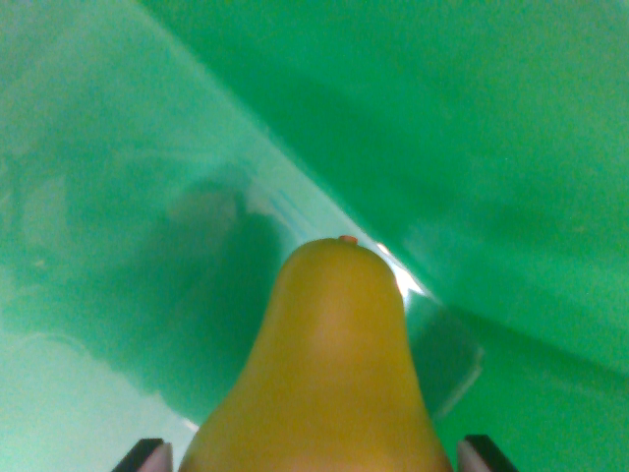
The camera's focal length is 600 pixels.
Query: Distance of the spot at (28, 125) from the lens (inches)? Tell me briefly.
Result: That's 6.6 inches.
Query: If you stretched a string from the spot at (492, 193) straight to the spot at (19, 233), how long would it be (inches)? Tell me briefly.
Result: 5.0 inches
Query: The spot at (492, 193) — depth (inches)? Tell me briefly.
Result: Looks like 5.3 inches.
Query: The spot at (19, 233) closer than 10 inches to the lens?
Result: yes
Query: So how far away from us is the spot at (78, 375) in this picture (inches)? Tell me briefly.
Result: About 7.0 inches.
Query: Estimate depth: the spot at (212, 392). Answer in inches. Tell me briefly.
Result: Around 7.6 inches.
